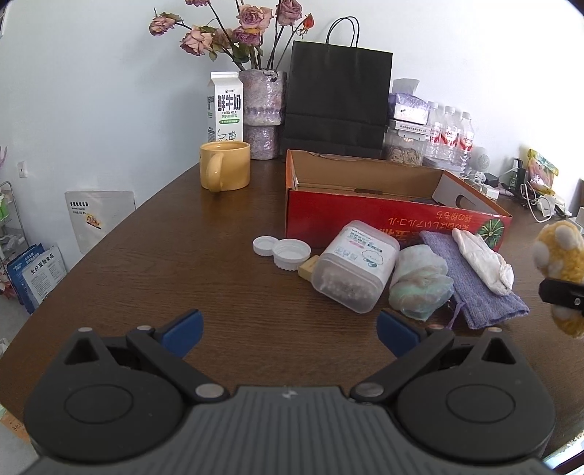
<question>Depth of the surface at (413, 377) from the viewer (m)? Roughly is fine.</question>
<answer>0.06 metres</answer>
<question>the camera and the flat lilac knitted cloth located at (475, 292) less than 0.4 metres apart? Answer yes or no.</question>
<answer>yes</answer>
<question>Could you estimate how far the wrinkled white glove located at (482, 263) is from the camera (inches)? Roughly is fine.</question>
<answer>10 inches</answer>
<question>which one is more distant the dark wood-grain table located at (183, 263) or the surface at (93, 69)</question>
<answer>the surface at (93, 69)</answer>
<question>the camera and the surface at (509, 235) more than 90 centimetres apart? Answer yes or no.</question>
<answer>no</answer>
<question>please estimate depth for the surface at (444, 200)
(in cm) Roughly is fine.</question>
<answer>48 centimetres</answer>
